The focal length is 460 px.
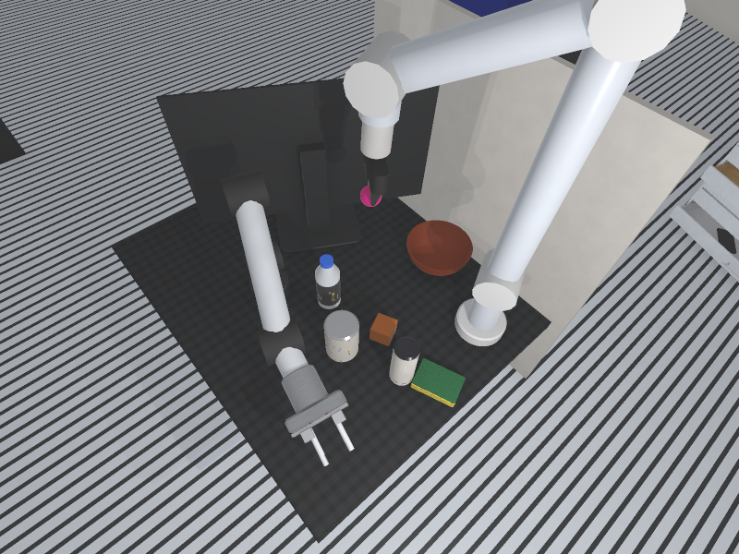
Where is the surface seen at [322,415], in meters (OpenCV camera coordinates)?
(-0.085, 0.252, 0.834)

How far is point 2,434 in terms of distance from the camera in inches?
59.67

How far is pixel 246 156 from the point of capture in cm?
101.7

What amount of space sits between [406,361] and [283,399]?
0.284 meters

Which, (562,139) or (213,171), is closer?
(562,139)

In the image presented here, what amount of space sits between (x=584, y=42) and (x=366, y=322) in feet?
2.368

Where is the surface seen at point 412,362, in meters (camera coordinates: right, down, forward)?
(0.085, 0.168, 0.901)

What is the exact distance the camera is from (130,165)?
2291 millimetres

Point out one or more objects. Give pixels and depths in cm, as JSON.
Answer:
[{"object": "sponge", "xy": [438, 382], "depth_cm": 97.3}, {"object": "can", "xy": [342, 335], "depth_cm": 93.8}, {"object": "monitor", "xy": [294, 153], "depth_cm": 104.1}, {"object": "block", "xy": [383, 329], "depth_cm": 102.1}]

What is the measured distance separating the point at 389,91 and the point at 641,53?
312 millimetres

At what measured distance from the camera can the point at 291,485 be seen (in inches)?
34.31

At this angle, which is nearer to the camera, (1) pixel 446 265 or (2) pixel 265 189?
(2) pixel 265 189

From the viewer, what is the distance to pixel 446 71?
0.616m

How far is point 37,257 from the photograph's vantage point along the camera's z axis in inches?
76.48

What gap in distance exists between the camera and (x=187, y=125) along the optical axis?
0.924 metres

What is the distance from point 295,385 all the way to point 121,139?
2.160 metres

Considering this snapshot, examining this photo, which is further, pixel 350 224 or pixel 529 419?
pixel 529 419

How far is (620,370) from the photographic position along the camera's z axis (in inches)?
68.00
